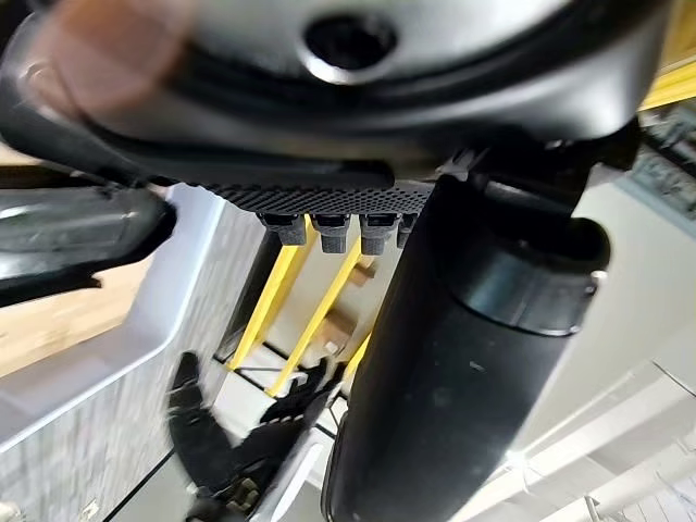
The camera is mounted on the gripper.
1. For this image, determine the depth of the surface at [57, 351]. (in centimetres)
50.6 cm
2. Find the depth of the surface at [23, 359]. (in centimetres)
45.7 cm
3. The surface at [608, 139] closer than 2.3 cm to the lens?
no
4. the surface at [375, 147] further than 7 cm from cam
no
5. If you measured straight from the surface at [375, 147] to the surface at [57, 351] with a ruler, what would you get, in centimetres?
67.3 cm
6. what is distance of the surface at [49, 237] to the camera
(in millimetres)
362 mm
